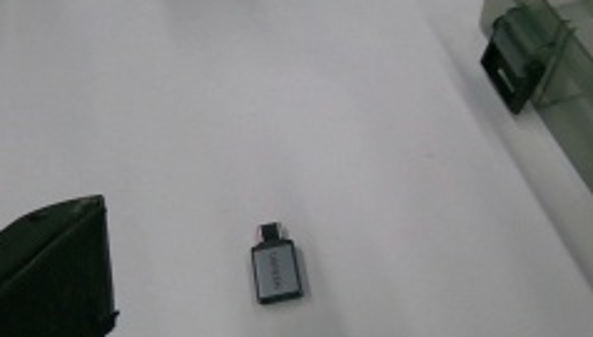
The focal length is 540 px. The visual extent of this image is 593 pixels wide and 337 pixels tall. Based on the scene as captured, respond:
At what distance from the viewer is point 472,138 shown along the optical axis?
0.200 meters

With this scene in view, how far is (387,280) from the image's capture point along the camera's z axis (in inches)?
6.86

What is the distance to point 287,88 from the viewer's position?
8.74 inches

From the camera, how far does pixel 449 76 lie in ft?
0.712

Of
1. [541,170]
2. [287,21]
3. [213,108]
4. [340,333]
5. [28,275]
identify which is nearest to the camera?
[28,275]

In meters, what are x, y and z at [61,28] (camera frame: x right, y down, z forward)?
(-0.109, -0.065, 0.255)

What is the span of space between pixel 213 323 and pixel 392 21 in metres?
0.147

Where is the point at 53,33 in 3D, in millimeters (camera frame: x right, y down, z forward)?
(-112, -62, 254)

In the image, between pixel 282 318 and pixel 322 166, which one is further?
pixel 322 166

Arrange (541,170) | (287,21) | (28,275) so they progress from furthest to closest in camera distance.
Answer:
(287,21)
(541,170)
(28,275)

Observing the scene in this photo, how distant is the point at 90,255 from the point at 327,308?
0.104m

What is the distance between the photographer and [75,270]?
77 millimetres

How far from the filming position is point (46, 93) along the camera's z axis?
9.24 inches

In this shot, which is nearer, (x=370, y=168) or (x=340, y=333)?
(x=340, y=333)

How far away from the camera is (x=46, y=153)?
0.713 ft

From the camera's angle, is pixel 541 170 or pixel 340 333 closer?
pixel 340 333

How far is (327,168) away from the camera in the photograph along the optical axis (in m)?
0.200

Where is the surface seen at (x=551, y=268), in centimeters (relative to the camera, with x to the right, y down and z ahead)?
(8.2, 3.2, 17.1)

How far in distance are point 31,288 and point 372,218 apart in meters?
0.133

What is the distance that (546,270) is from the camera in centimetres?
17.0
